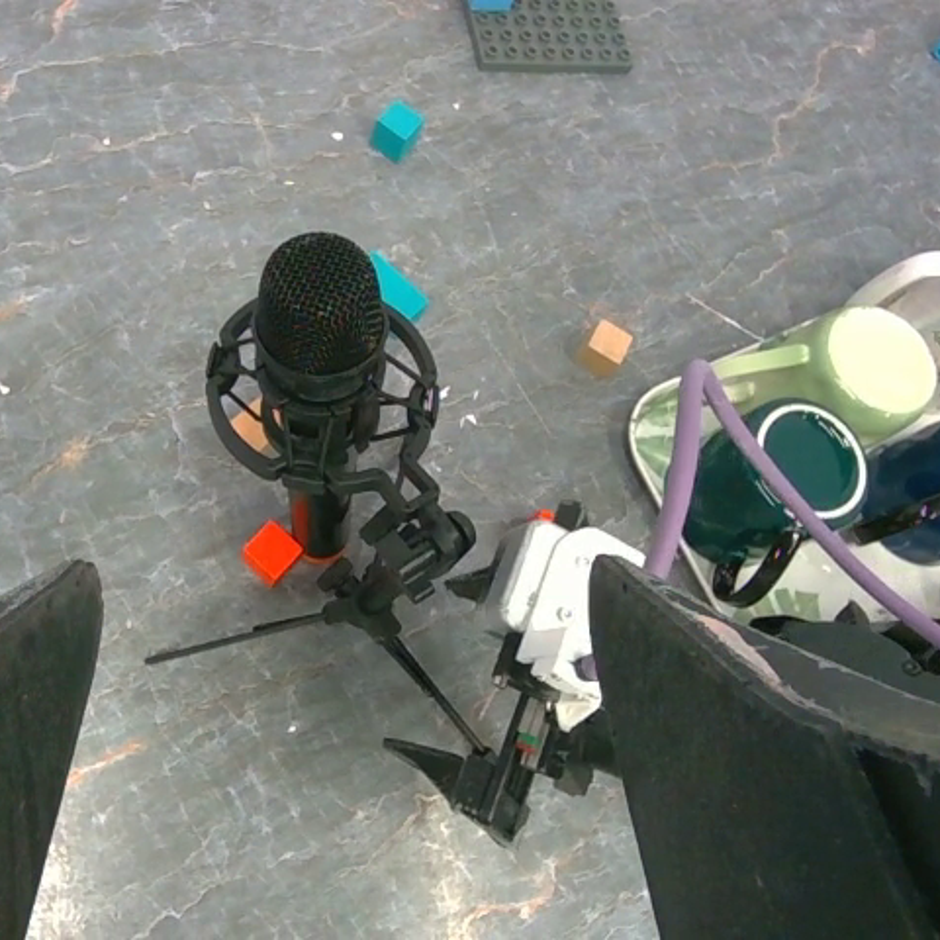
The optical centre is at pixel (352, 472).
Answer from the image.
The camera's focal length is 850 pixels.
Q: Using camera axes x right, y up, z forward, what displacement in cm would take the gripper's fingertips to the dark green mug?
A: (23.0, -1.1, 34.7)
